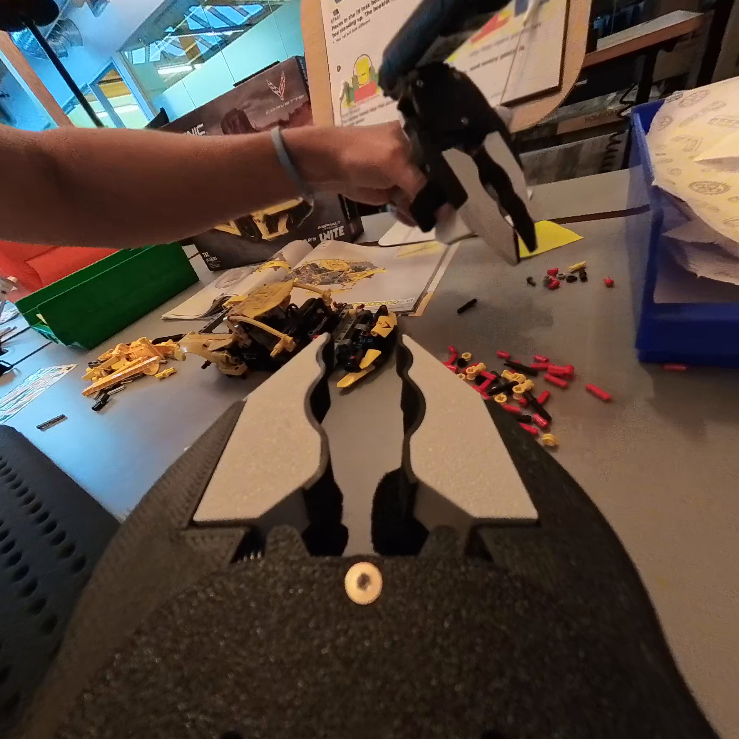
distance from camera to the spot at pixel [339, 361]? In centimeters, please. That's 31.0 cm.
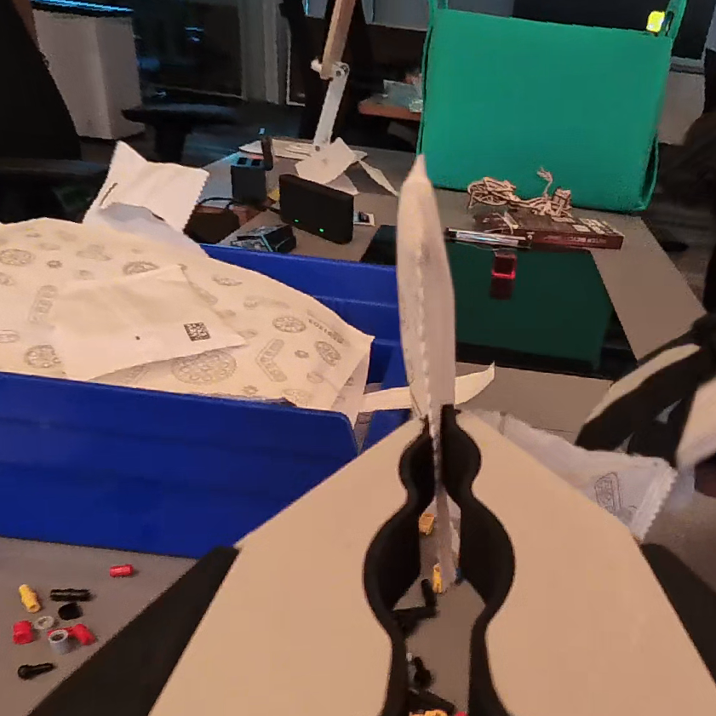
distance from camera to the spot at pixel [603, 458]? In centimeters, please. That's 18.0 cm.
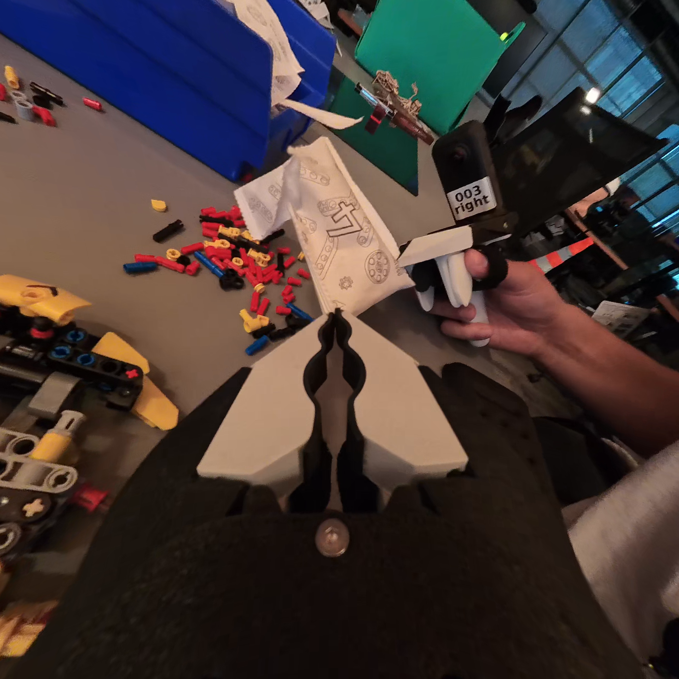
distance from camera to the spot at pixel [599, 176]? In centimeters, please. That's 76.0 cm.
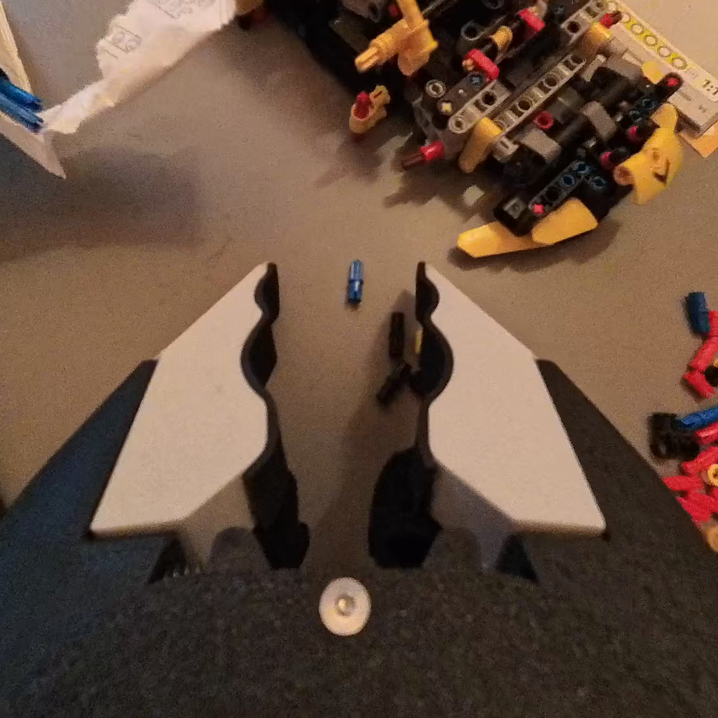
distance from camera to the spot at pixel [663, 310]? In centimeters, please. That's 16.8 cm.
